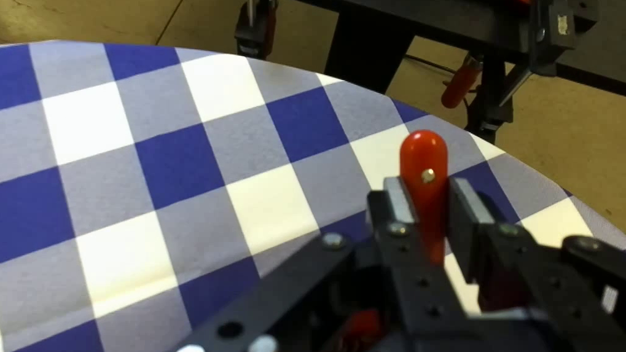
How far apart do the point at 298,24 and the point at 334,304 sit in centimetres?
117.0

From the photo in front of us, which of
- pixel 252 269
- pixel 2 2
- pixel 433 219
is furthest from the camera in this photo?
pixel 2 2

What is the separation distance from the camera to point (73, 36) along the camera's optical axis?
1.129 meters

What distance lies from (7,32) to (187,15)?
41.3 cm

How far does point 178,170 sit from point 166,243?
4.3cm

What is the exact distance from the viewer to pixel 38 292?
0.234 metres

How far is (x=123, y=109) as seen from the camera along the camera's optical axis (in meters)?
0.276

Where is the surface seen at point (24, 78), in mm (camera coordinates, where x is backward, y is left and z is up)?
(-276, 170, 58)

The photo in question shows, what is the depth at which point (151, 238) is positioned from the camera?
0.249 m

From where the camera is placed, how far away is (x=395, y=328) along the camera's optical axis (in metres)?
0.099

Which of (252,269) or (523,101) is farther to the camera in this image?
(523,101)

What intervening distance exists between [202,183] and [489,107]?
0.757ft

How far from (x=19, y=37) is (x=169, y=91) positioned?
1.065 m

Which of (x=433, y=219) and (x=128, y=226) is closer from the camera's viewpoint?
(x=433, y=219)

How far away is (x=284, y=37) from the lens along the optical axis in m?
1.183

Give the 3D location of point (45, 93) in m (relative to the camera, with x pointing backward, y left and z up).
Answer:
(-0.274, 0.157, 0.049)

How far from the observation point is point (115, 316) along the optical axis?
23.4 cm

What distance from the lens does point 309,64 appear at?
1.165 m

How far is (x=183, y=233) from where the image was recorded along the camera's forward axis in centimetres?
25.2

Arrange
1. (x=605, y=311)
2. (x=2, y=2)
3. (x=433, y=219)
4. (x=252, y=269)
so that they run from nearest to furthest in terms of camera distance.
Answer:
(x=605, y=311)
(x=433, y=219)
(x=252, y=269)
(x=2, y=2)

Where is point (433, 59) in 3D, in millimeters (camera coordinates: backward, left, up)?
(-1257, -344, 334)

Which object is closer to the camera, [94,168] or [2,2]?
[94,168]

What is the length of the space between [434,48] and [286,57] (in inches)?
17.19
